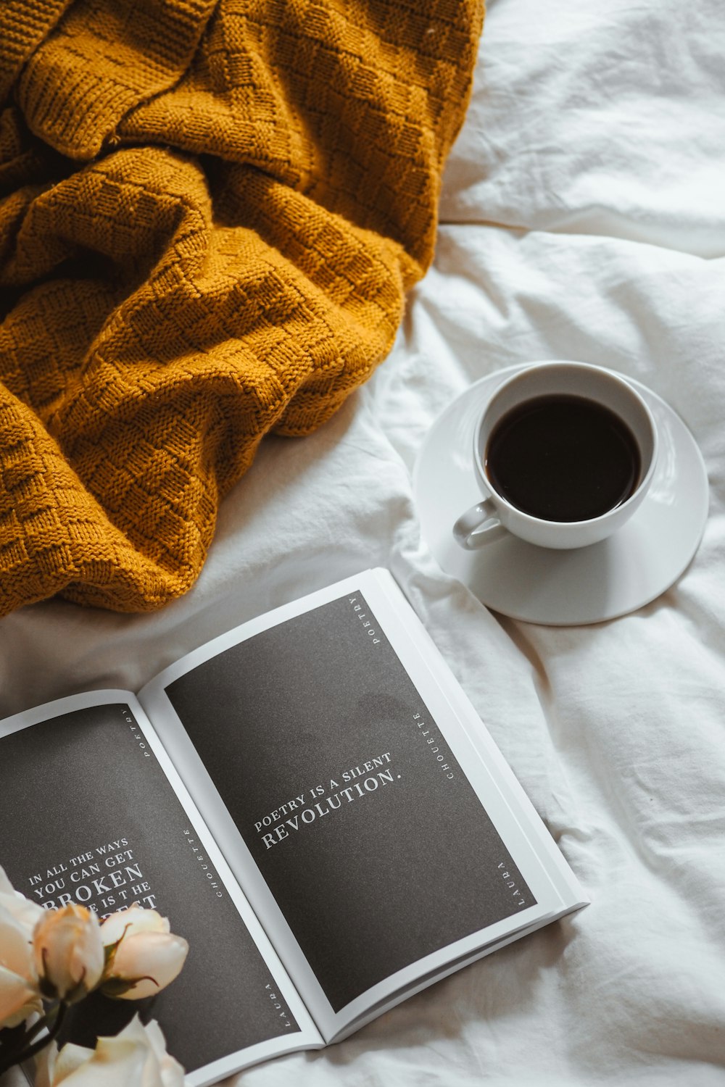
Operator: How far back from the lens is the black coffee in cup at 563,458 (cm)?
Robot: 72.1
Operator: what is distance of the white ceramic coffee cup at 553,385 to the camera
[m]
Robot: 0.722
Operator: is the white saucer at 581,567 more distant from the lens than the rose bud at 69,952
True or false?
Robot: True.
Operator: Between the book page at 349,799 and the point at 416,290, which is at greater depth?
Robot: point at 416,290
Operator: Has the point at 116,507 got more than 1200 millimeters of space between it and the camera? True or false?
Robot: False.
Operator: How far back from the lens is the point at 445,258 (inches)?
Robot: 32.2
